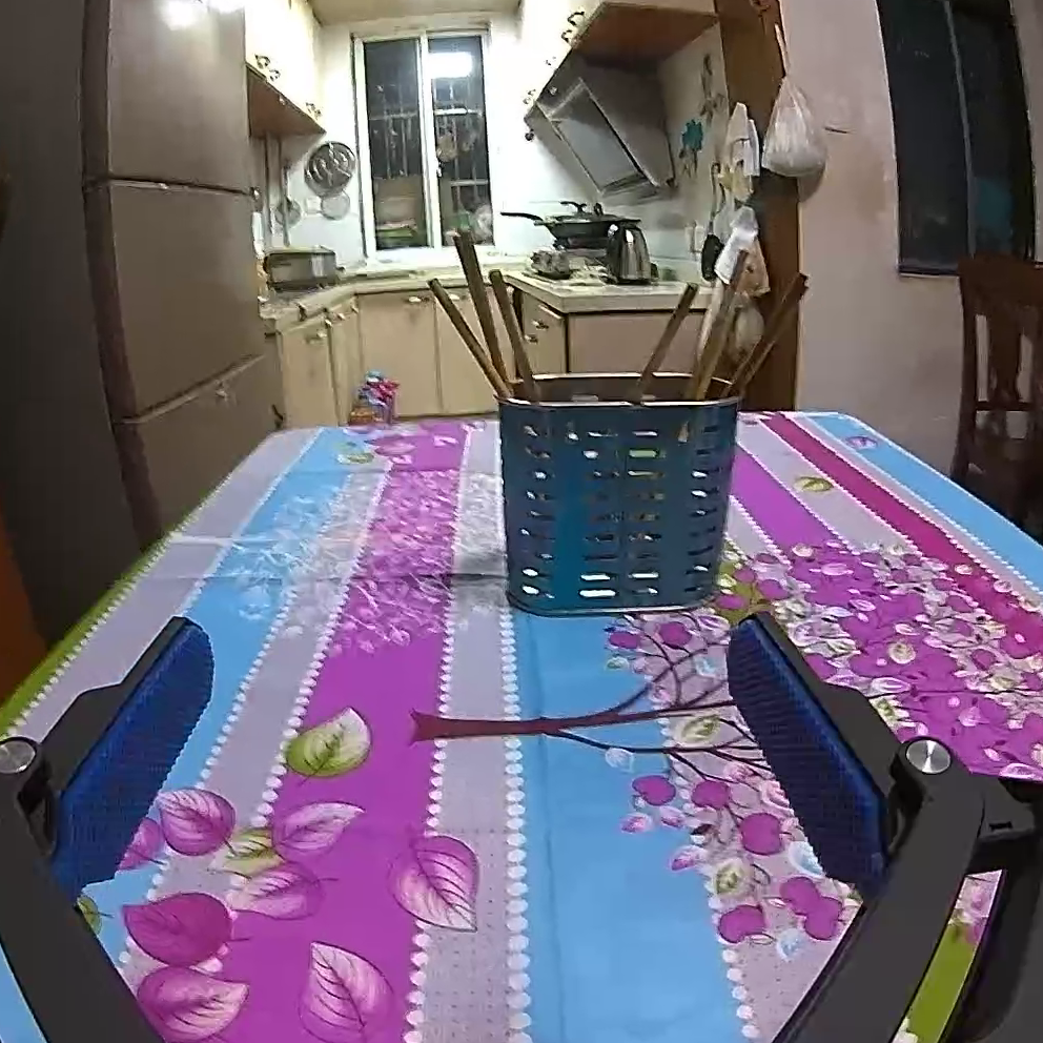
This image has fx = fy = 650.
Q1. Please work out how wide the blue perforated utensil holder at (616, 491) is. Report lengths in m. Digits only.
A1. 0.143

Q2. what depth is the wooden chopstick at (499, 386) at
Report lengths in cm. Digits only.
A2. 39.8

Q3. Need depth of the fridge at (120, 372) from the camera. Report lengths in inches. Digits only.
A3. 33.5

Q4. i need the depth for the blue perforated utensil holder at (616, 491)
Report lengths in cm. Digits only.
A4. 38.4

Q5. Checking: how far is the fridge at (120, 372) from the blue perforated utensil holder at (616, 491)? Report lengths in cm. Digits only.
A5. 76.7

